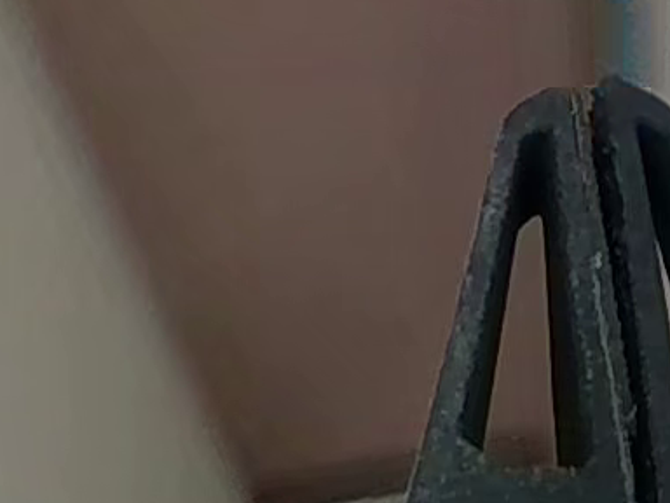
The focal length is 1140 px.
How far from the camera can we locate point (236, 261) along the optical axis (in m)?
0.84

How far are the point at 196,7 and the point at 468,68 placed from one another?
0.18 metres

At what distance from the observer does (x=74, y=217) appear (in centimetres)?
60.7

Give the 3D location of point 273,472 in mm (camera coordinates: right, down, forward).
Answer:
(-50, 193, 1039)

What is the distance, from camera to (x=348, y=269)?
0.86m

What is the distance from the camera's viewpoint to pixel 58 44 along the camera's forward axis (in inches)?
26.96

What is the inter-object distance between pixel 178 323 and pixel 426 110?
258 millimetres

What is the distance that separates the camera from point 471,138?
0.78 meters

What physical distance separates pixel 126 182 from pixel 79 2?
0.14 m

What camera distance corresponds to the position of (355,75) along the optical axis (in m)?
0.73

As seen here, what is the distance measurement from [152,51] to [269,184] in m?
0.13

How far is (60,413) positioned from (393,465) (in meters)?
0.54

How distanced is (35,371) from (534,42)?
38.0 cm

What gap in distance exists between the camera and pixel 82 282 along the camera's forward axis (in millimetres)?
600

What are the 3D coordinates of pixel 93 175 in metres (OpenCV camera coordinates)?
(-0.131, -0.044, 0.652)

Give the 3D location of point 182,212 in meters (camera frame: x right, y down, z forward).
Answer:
(-0.100, -0.029, 0.798)

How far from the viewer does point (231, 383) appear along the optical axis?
94.1 centimetres

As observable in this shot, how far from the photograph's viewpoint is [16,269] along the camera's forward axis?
508 mm
